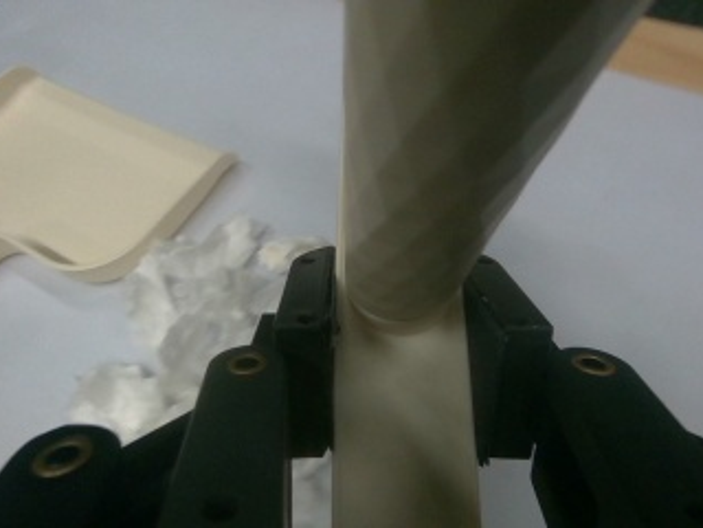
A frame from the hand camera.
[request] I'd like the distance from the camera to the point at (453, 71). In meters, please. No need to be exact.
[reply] 0.04
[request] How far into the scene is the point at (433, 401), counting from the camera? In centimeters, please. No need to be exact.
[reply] 8
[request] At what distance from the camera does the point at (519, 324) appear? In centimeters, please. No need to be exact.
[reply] 8
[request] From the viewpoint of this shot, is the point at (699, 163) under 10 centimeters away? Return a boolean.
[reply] false
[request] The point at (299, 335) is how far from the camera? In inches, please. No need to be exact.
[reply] 3
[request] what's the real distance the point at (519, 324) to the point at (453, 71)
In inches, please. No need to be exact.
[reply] 2
